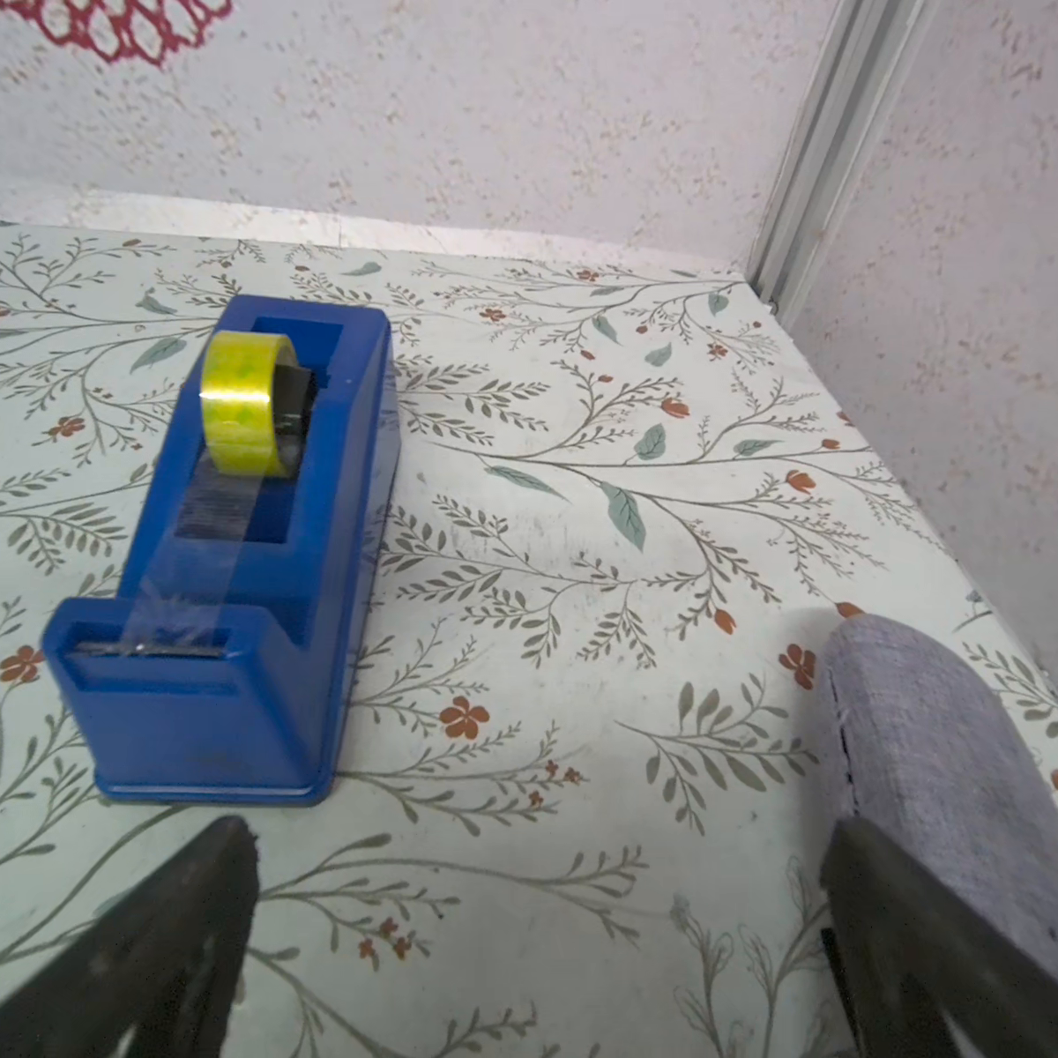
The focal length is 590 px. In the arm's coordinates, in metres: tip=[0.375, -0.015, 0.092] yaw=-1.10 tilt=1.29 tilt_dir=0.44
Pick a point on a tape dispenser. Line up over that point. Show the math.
Tape dispenser: pixel (246, 567)
Spot straight below the gripper: (513, 980)
Error right in the image ≈ -0.079 m
Error up in the image ≈ 0.073 m
Image right, in the arm's axes = (cos(yaw), sin(yaw)) = (cos(-1.10), sin(-1.10)) = (0.454, -0.891)
Image up, in the arm's axes = (-sin(yaw), cos(yaw)) = (0.891, 0.454)
Move = error right * image right + error up * image up = -0.079 * (0.454, -0.891) + 0.073 * (0.891, 0.454) = (0.029, 0.104) m
Target = tip + move = (0.375, -0.015) + (0.029, 0.104) = (0.404, 0.089) m
Length of the move = sqrt(0.029^2 + 0.104^2) = 0.108 m
Lined up to begin with (within 0.02 m)? 0.108 >= 0.02, so no
